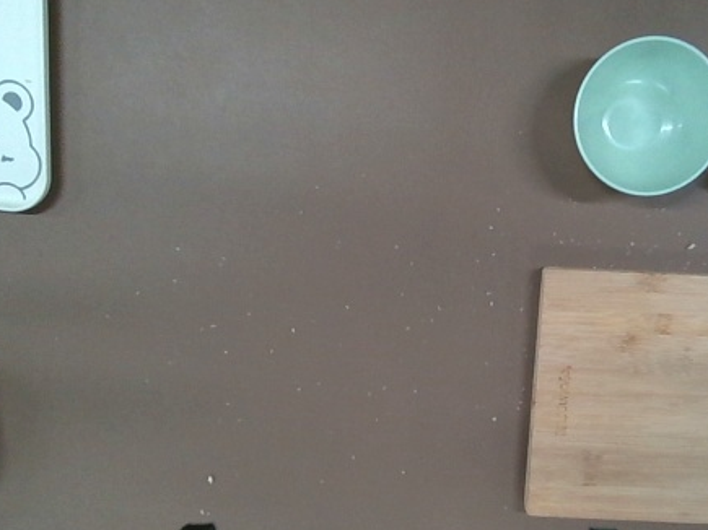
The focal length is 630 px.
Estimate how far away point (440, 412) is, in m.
0.593
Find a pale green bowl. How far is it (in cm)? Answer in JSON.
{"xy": [650, 117], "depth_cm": 52.2}
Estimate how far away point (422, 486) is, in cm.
60.9
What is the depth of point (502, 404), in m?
0.589
